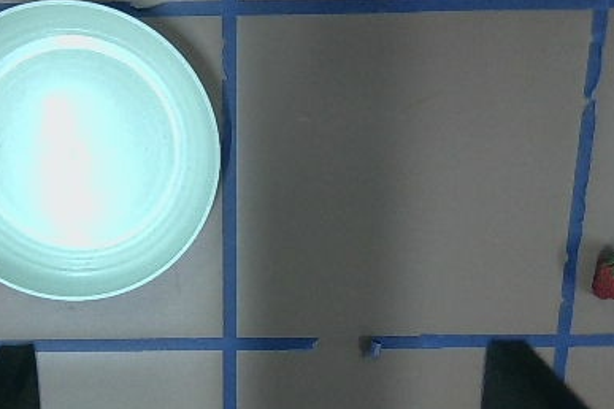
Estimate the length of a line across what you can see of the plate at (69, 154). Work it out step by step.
Physical size ≈ 19.8 cm
Opposite edges: (67, 0), (67, 298)
Apparent size = 298 − 0 = 298 px
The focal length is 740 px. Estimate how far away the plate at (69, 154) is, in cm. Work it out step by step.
Depth = focal length × physical size / apparent size = 740 × 19.8 / 298 = 49.2 cm
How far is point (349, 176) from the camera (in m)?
0.500
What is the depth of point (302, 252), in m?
0.514
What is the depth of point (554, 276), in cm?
51.8
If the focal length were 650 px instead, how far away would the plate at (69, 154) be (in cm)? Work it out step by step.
Depth = focal length × physical size / apparent size = 650 × 19.8 / 298 = 43.2 cm
